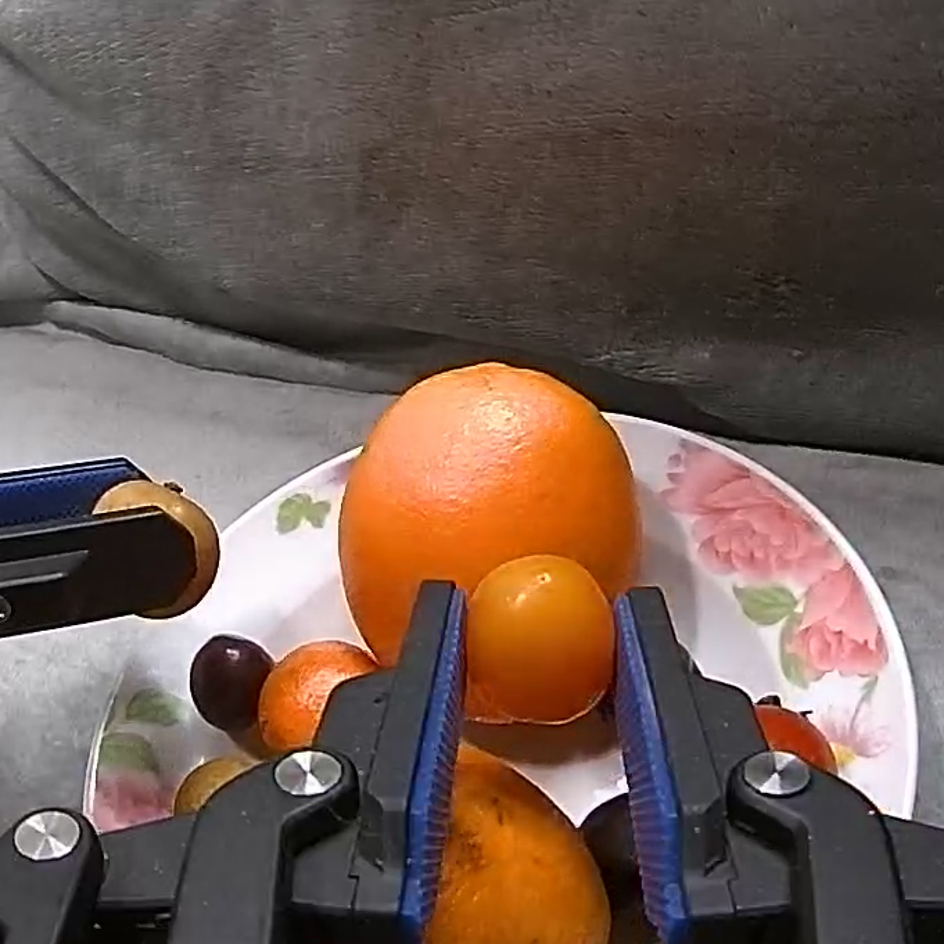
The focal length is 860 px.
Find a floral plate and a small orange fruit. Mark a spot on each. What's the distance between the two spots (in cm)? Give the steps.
Floral plate: pixel (772, 598), depth ≈ 17.9 cm
Small orange fruit: pixel (541, 623), depth ≈ 11.4 cm
Gap across the image ≈ 5.3 cm
Depth gap = 17.9 − 11.4 = 6.5 cm
Straight-line distance = √(gap across the image² + depth gap²) = √(5.3² + 6.5²) = 8.4 cm
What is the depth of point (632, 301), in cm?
23.0
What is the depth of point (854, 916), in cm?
5.8
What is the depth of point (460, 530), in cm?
15.8
